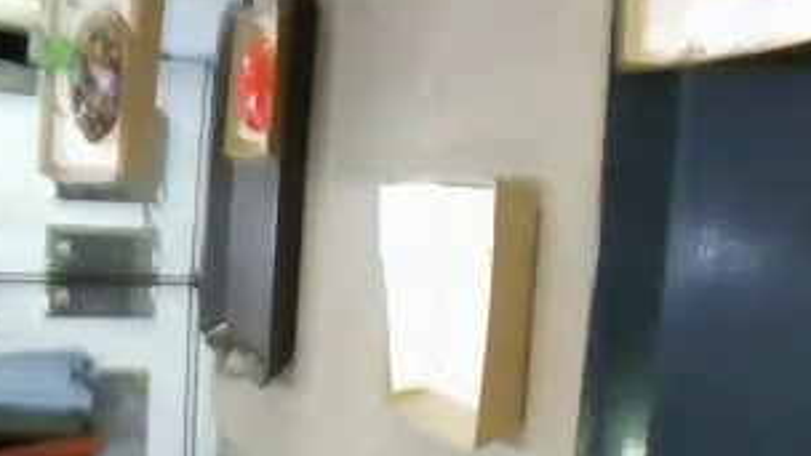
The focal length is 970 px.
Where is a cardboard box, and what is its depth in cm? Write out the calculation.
Location: (457, 257)
Opposite edges: (458, 182), (458, 446)
Size in pixels = 446 - 182 = 264 px
True size ≈ 14.5 cm
Distance = focal length * true size / size in pixels = 970 * 14.5 / 264 = 53.3 cm
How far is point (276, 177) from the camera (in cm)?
82.4
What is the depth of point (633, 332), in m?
0.402
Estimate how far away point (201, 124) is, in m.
4.120
